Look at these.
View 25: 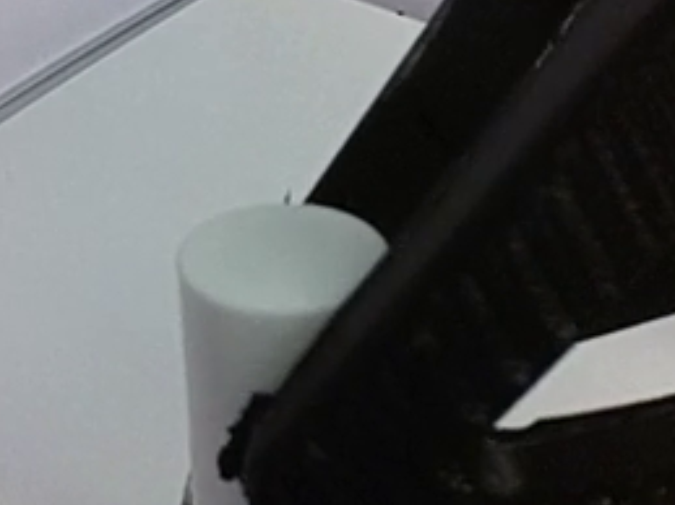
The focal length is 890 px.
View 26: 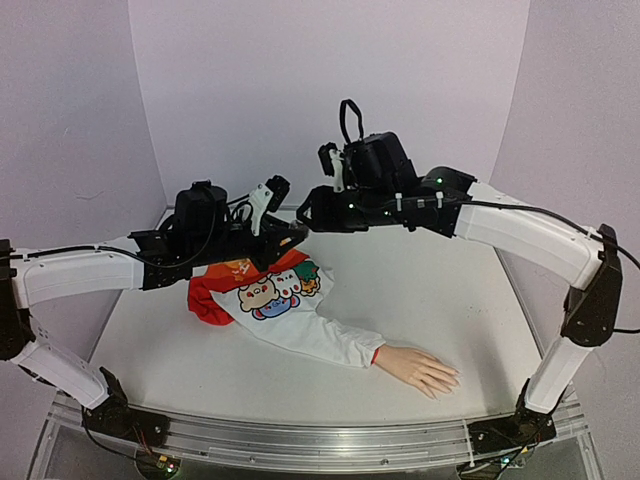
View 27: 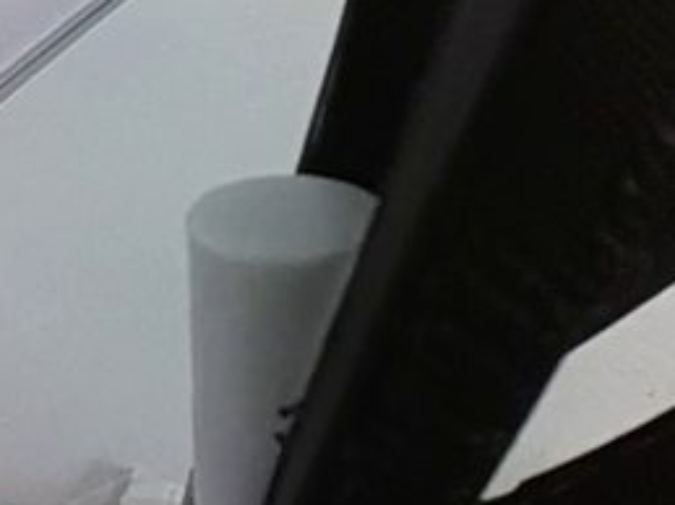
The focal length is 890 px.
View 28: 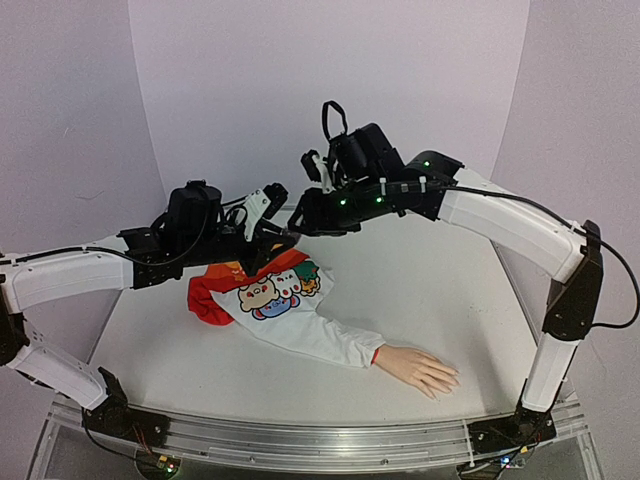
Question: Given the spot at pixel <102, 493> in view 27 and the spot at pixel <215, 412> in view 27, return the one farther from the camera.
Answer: spot at pixel <102, 493> in view 27

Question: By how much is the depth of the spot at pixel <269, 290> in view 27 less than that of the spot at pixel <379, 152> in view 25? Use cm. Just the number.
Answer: 2.6

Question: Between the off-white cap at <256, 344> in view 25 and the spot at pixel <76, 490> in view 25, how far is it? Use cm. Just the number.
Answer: 38.0

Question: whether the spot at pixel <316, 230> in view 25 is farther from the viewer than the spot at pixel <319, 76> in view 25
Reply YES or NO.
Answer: NO.

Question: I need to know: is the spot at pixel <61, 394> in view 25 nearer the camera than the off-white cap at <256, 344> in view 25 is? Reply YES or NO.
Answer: NO.

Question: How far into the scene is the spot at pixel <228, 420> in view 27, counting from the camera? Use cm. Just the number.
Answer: 6.6

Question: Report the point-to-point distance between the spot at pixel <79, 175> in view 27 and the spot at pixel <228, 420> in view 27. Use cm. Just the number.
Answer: 51.7

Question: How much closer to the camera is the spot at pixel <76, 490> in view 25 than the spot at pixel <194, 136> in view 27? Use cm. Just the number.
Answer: 16.3

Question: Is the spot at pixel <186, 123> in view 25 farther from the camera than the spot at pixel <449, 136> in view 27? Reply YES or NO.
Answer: YES.

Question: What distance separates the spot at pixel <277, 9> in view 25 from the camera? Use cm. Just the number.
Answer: 75.9

